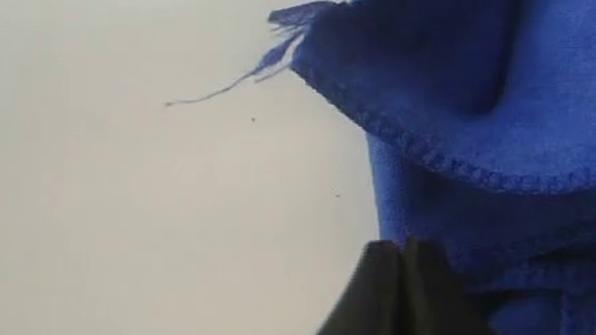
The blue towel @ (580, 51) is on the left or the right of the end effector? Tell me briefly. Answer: Right!
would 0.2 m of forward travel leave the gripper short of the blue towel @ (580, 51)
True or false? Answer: false
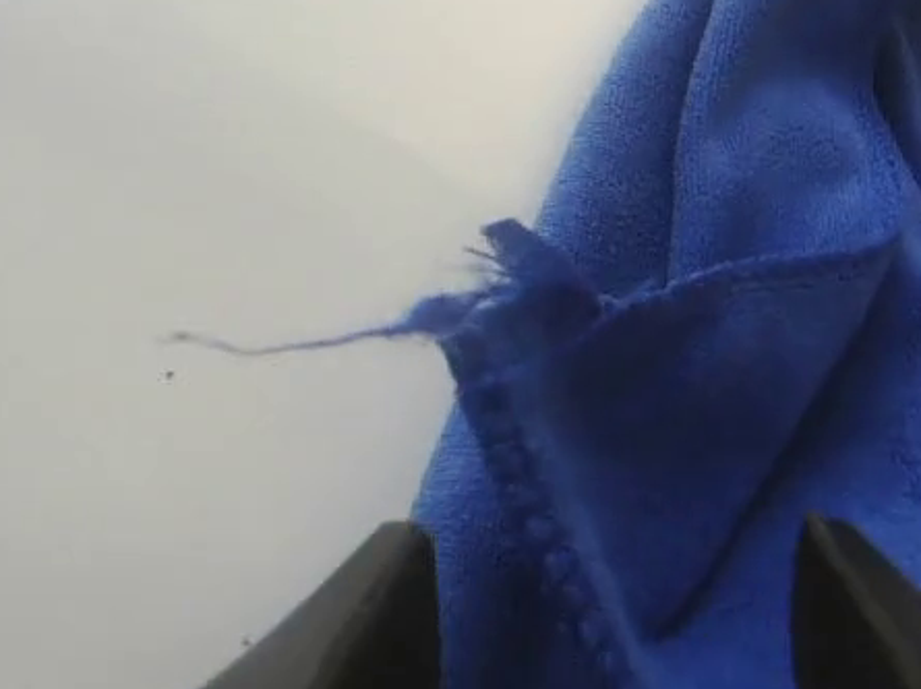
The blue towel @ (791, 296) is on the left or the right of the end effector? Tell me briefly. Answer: Right!
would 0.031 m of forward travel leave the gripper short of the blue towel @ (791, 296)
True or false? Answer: true
